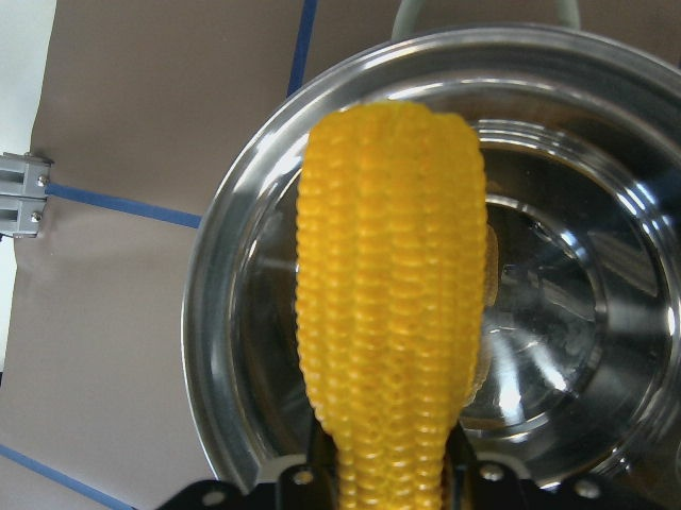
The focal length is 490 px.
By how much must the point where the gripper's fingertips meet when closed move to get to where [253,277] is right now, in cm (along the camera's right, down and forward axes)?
(-5.7, -4.7, 8.1)

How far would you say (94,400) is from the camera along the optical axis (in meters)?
0.409

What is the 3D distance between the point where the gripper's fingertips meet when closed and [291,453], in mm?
90

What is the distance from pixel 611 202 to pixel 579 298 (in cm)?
5.3

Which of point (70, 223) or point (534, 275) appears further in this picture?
point (70, 223)

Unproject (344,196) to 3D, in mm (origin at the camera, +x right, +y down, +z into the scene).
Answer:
(0, -14, 119)

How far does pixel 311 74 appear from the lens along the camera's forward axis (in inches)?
13.47

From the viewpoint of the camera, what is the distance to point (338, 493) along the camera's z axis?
0.128 metres

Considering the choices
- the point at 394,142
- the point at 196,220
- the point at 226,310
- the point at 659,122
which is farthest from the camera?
the point at 196,220

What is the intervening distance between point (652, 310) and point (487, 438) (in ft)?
0.357

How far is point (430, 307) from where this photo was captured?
0.118 metres

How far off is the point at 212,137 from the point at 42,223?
18.0cm

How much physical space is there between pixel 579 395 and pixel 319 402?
18.9cm

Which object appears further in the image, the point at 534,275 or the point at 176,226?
the point at 176,226

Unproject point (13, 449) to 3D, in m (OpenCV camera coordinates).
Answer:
(-0.299, 0.177, 0.441)

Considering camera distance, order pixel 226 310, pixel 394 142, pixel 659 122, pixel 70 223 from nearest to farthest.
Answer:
pixel 394 142 → pixel 659 122 → pixel 226 310 → pixel 70 223

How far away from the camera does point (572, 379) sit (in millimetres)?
261

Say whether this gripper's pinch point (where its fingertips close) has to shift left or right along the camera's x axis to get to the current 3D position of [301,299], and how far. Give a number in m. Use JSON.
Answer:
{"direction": "left", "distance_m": 0.023}

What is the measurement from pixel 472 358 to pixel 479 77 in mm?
121

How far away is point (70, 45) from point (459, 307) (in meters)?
0.429

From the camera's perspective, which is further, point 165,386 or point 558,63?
point 165,386

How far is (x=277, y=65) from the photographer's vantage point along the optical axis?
0.350 metres

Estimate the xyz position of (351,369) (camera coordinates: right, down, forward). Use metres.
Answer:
(0.002, 0.028, 0.121)

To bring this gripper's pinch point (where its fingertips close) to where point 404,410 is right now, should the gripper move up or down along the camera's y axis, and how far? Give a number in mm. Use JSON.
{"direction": "up", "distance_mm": 20}

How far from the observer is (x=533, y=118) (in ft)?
0.692

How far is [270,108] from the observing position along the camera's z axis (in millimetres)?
353

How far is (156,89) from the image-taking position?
1.256ft
